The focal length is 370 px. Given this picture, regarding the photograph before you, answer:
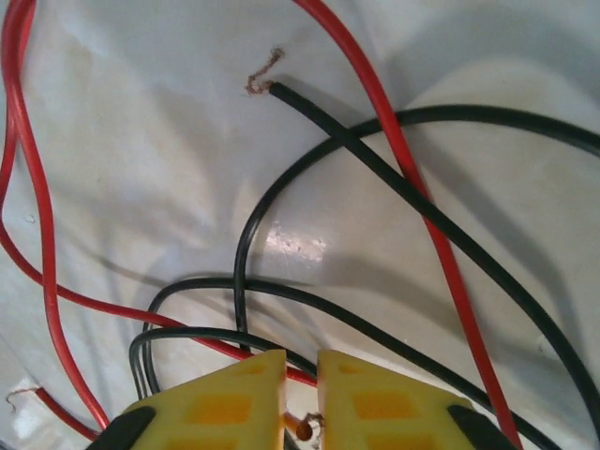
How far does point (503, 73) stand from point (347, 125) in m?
0.032

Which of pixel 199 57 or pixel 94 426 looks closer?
pixel 199 57

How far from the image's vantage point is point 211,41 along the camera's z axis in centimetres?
9.0

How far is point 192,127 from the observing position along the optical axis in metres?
0.100

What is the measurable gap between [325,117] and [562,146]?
0.046 metres

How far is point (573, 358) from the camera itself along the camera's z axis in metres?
0.075

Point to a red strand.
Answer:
(412, 178)

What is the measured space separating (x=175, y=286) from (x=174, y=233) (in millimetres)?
18

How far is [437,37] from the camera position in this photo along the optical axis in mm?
70

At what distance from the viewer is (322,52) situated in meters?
0.080

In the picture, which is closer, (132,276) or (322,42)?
(322,42)

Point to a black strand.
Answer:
(369, 158)

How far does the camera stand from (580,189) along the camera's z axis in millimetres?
69

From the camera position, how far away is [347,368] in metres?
0.079

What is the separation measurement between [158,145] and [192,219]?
0.077ft

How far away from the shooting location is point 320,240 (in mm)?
95

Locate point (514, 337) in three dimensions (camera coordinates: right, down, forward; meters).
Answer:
(0.049, 0.025, 0.083)

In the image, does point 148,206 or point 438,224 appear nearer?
point 438,224

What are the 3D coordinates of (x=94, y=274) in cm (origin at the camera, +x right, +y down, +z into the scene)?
(-7.8, 1.7, 13.9)
